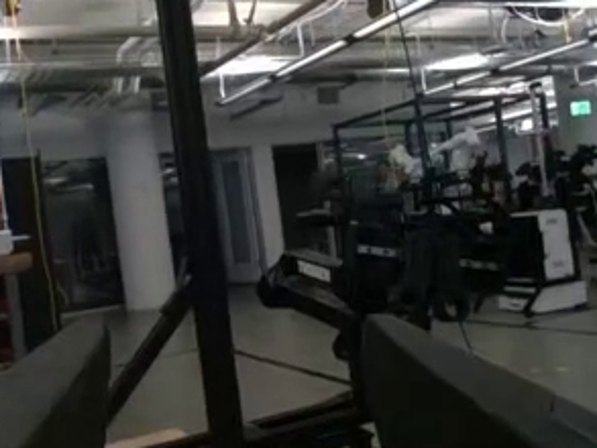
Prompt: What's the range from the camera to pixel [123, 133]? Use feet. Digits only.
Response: 16.5

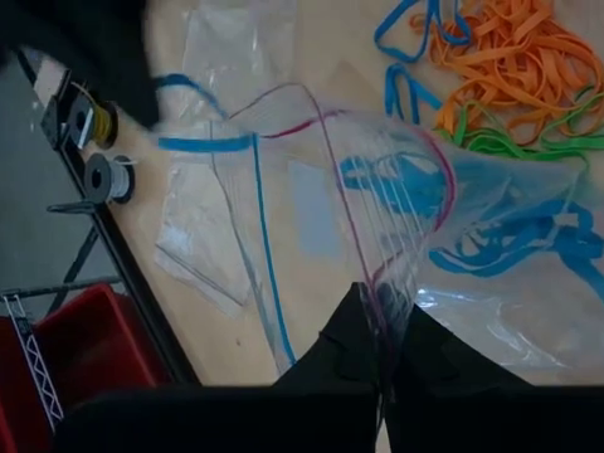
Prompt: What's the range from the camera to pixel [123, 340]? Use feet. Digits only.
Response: 4.7

